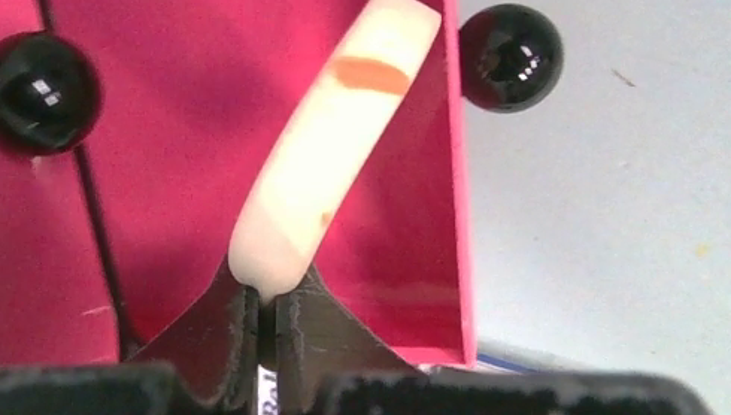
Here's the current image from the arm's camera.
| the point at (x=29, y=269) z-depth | 15.4cm |
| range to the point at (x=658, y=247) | 27.6cm |
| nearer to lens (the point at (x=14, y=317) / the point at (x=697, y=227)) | the point at (x=14, y=317) |
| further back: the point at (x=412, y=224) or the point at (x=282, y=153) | the point at (x=412, y=224) |
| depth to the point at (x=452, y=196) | 18.2cm |
